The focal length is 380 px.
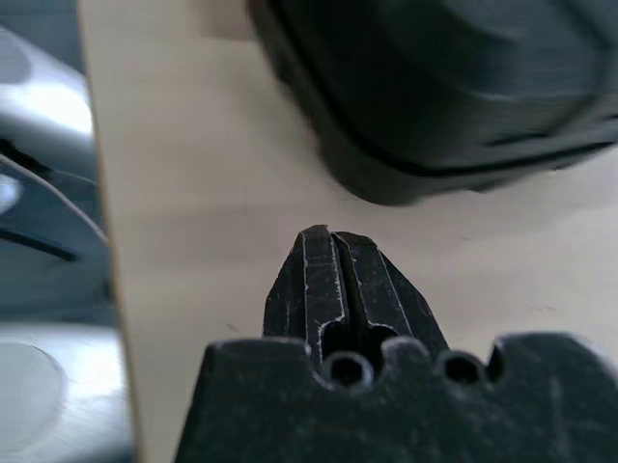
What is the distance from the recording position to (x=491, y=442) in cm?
4.7

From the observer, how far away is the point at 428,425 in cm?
4.9

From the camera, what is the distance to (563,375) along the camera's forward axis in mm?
55

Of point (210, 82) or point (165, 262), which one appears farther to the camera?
point (210, 82)

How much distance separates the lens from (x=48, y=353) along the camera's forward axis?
254 mm

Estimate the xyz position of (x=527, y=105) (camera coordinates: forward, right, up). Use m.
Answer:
(0.104, 0.061, 0.034)

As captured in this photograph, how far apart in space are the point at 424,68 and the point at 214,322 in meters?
0.091

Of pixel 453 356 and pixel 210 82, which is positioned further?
pixel 210 82

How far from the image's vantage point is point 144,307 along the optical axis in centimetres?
11.0

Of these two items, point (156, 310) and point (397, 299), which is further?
point (156, 310)

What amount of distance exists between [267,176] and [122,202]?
49mm

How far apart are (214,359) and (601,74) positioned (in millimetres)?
133

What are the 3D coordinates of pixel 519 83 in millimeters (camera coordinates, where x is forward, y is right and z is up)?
(99, 57, 38)

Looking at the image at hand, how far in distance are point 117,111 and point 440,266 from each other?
0.129 m

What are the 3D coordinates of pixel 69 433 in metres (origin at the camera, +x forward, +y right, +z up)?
(0.234, -0.149, -0.129)

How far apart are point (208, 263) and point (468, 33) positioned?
0.097 meters

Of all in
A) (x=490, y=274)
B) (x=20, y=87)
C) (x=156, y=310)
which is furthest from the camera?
(x=20, y=87)

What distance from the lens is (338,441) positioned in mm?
47

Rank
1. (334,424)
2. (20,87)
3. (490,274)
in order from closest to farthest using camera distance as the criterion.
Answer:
(334,424) < (490,274) < (20,87)

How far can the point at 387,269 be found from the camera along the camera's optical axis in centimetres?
7.8

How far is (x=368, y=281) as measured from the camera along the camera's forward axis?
0.073m

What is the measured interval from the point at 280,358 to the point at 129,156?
0.100 m

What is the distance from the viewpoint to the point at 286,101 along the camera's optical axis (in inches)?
6.03
